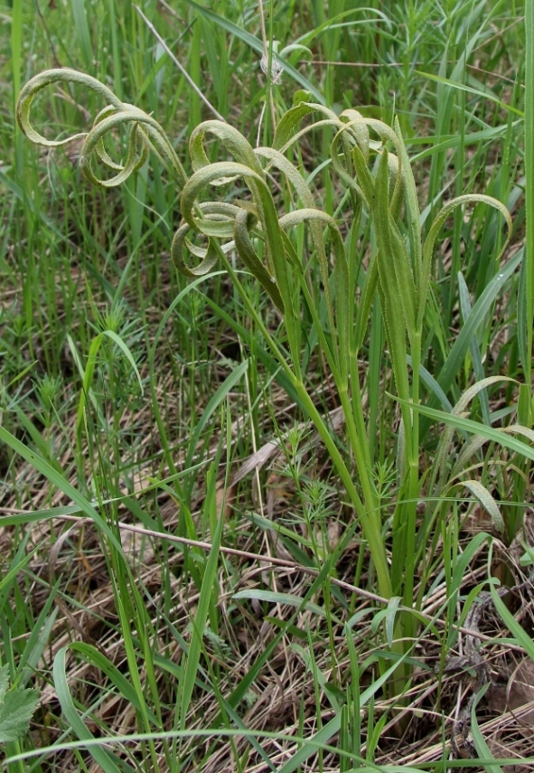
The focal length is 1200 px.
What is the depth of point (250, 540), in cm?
76.6
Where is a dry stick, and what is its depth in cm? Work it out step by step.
Pixel: (285, 564)
Opposite edges: (53, 517), (523, 651)
Apparent size = √((523 − 53)² + (651 − 517)²) = 489 px
Physical size ≈ 26.2 cm
Distance = focal length × physical size / apparent size = 1200 × 26.2 / 489 = 64.3 cm
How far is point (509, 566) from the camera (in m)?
0.66
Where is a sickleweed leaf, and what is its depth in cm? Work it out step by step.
Pixel: (486, 503)
Opposite edges: (471, 480), (503, 531)
Apparent size = √((503 − 471)² + (531 − 480)²) = 60 px
Physical size ≈ 2.9 cm
Distance = focal length × physical size / apparent size = 1200 × 2.9 / 60 = 58.0 cm
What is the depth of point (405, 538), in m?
0.63
